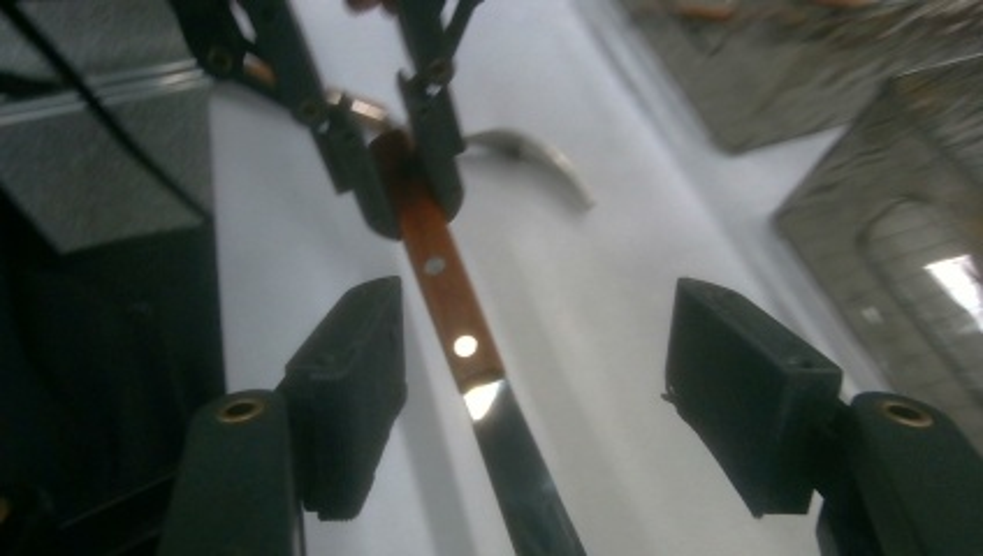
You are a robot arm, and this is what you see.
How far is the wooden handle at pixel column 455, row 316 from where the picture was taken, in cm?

Maybe 13.6cm.

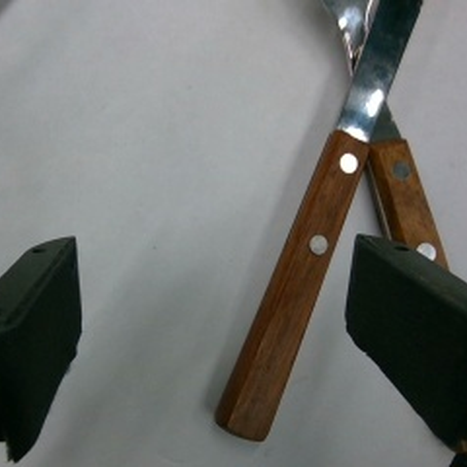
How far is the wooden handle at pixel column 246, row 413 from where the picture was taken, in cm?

Maybe 12.6cm.

